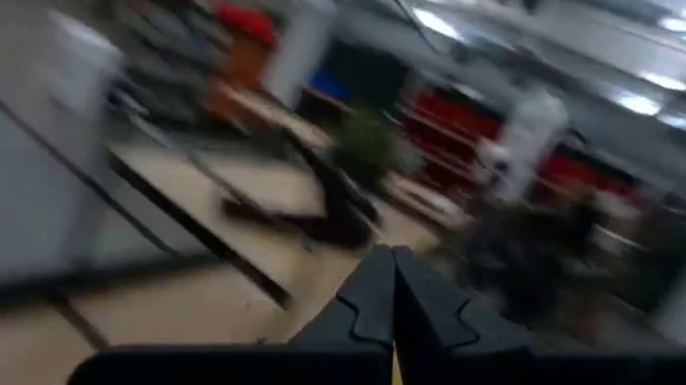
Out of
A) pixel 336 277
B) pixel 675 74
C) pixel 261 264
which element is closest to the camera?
pixel 261 264

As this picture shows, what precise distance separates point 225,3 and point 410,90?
1912 mm

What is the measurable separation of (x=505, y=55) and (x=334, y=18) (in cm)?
170.7

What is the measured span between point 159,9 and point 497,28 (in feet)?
9.93

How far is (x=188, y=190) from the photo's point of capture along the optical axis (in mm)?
346

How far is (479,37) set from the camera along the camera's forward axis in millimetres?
3864

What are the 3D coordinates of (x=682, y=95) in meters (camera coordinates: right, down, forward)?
(2.910, -0.831, 3.403)

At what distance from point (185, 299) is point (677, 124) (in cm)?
435.7

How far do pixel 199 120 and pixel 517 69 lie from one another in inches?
119.94

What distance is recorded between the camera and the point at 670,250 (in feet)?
11.55

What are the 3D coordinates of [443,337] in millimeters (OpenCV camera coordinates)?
(15, 22, 61)

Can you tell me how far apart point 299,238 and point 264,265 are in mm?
69

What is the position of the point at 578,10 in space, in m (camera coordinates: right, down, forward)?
(2.116, -1.634, 3.611)

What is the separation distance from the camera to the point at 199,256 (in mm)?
539

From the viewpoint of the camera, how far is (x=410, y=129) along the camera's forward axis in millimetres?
3909

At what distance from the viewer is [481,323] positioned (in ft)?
0.21

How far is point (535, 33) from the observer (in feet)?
12.26

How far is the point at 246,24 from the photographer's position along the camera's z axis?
391.8cm

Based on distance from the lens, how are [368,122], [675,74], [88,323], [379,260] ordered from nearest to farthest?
[379,260] < [88,323] < [368,122] < [675,74]

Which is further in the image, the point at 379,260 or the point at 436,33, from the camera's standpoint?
the point at 436,33

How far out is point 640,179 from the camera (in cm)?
347.5

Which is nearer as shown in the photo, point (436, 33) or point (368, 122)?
point (368, 122)

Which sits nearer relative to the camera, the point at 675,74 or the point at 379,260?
the point at 379,260
